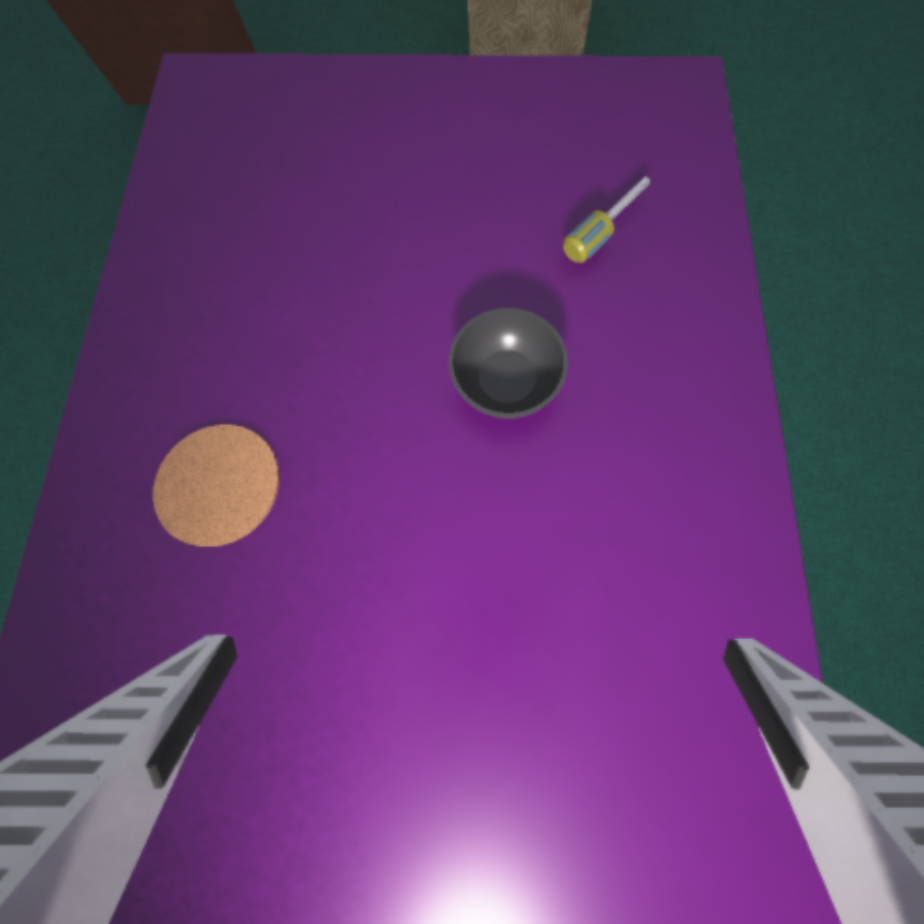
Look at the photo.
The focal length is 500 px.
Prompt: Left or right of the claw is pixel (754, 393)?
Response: right

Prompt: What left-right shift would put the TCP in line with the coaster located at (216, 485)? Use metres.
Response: left: 0.194 m

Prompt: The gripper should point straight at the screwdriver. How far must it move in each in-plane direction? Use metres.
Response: right: 0.089 m and up: 0.080 m

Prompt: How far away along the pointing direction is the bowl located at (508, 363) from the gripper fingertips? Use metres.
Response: around 0.291 m

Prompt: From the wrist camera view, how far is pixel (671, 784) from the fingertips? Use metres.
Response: around 0.282 m

